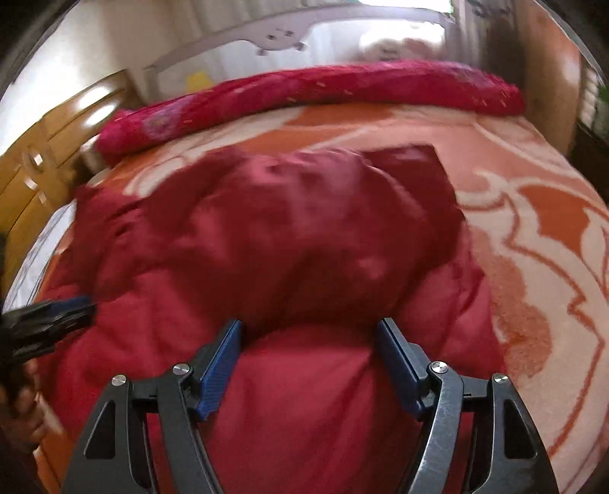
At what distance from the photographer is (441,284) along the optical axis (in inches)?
4.64

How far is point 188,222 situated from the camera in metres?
0.14

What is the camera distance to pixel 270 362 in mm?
102

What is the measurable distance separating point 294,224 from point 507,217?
28.5 centimetres

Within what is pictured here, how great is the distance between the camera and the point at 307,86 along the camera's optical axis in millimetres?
541

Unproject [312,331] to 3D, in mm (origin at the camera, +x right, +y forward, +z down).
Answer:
(2, 119, 37)

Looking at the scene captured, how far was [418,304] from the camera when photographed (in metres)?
0.11

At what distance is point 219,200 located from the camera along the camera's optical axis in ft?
0.44

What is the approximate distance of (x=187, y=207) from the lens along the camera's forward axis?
0.14 meters

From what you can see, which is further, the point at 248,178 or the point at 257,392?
the point at 248,178

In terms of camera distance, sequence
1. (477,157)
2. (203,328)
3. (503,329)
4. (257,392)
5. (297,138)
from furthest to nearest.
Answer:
(297,138) > (477,157) > (503,329) > (203,328) > (257,392)

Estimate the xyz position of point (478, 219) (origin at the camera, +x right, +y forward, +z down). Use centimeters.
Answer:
(20.4, 22.5, -4.9)

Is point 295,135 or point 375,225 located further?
point 295,135

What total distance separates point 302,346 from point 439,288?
81mm

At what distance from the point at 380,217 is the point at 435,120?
0.50m

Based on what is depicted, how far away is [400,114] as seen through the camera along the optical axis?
1.503 ft

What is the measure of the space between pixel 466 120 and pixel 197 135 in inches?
30.74

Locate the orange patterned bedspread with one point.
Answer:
(533,227)
